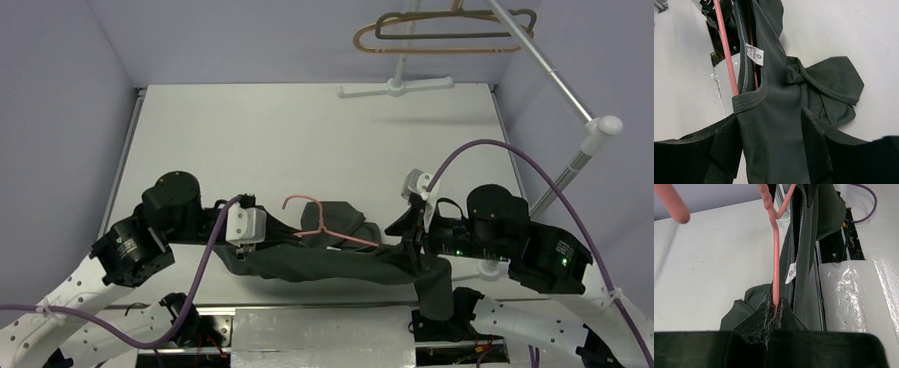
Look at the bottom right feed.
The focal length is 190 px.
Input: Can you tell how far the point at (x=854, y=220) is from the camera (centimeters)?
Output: 58.4 cm from the camera.
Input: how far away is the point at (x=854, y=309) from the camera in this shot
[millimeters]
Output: 443 mm, roughly.
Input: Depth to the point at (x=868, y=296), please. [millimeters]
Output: Looks like 452 mm.
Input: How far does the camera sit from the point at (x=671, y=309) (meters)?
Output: That's 0.581 m.
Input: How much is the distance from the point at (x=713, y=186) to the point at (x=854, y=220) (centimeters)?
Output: Approximately 54.0 cm.
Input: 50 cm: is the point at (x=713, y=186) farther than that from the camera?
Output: yes
